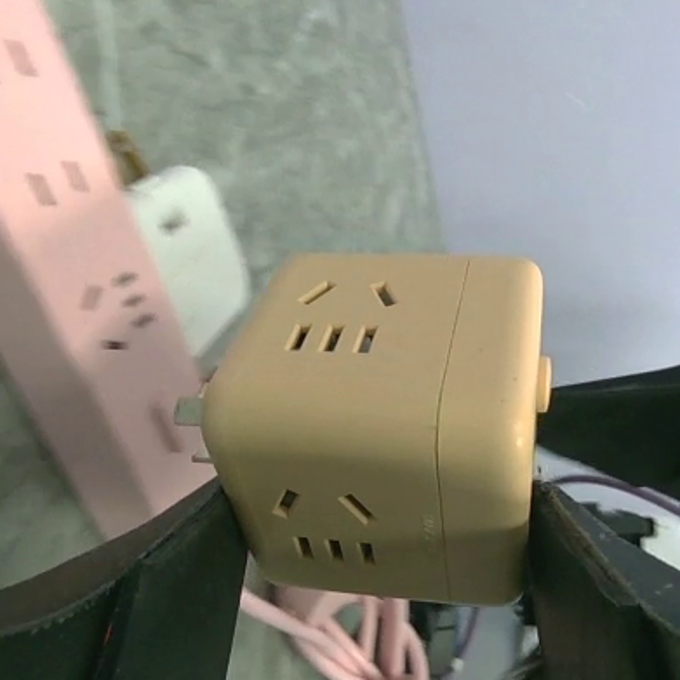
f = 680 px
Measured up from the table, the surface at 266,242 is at 0.000 m.
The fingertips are 0.107 m off the table.
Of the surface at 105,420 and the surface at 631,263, the surface at 631,263 is higher.
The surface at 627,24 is 0.183 m above the table.
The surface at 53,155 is 0.028 m above the table.
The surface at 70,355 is 0.027 m above the table.
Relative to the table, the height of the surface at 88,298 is 0.028 m.
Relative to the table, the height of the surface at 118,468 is 0.022 m.
